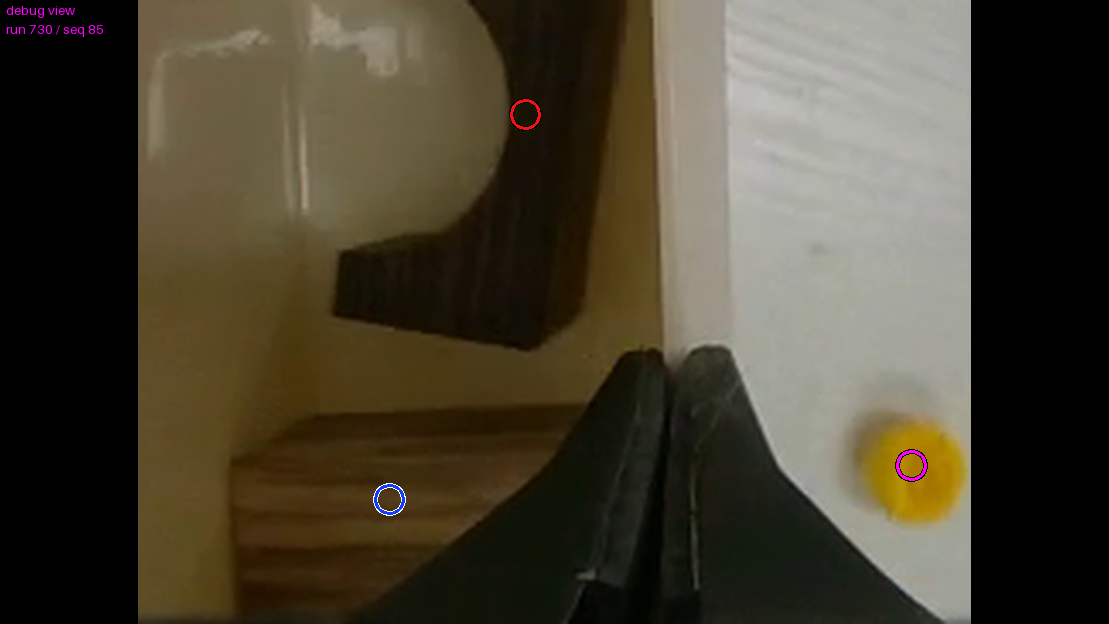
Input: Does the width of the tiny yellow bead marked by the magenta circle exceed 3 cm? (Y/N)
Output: N
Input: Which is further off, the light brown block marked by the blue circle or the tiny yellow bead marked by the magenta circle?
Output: The tiny yellow bead
